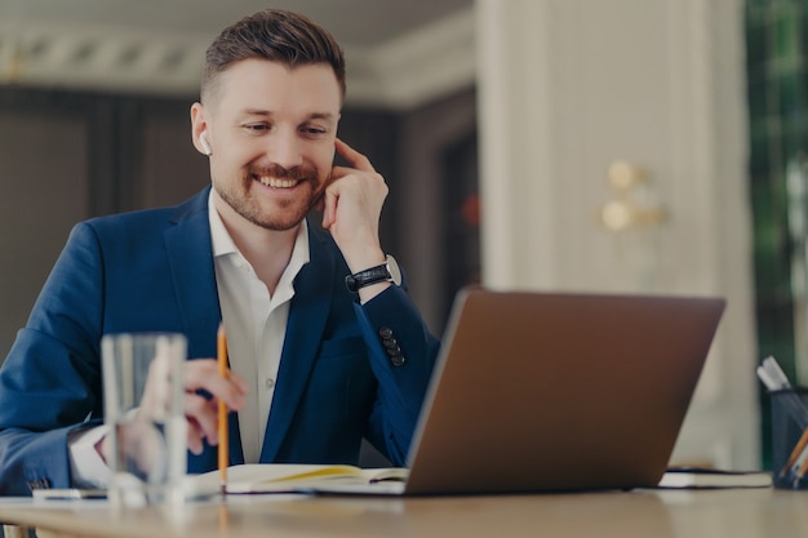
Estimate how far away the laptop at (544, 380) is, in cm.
161.1
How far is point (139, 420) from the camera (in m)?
1.464
